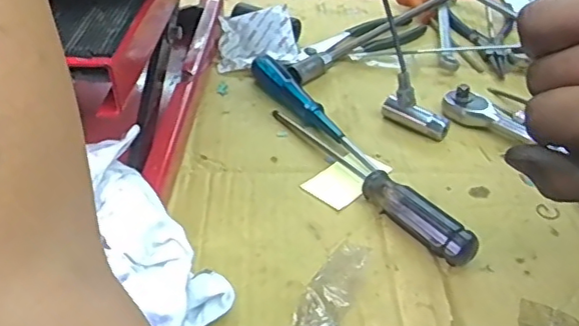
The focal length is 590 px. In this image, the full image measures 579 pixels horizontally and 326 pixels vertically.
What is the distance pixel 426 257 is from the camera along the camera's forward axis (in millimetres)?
436

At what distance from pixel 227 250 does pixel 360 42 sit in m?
0.335

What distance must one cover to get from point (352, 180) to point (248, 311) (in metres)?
0.158

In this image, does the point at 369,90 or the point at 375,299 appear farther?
the point at 369,90

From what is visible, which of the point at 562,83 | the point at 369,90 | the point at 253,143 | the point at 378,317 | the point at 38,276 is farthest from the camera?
the point at 369,90

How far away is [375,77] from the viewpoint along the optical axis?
0.633 m

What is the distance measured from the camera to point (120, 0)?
396 mm

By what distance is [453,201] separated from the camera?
0.492 meters

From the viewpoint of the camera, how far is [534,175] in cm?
27.3

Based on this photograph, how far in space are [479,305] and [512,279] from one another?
40 mm

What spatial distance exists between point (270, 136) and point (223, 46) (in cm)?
16.0

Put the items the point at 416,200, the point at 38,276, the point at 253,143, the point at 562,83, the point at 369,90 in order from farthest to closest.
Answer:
the point at 369,90 → the point at 253,143 → the point at 416,200 → the point at 562,83 → the point at 38,276

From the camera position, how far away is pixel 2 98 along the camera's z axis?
0.612 feet

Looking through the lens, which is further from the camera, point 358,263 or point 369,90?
point 369,90

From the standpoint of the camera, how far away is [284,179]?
50.8 centimetres

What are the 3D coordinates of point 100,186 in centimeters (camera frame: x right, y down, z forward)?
(-12.9, 1.6, 40.3)

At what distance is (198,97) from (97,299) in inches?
16.95

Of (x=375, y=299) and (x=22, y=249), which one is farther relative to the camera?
(x=375, y=299)

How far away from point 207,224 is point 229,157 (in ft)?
0.287

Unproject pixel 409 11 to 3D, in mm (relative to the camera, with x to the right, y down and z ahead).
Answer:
(148, -188, 732)

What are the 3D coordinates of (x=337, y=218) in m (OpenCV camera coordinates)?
(0.038, 0.044, 0.471)

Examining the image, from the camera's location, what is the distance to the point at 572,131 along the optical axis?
260 millimetres

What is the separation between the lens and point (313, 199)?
48.5 cm
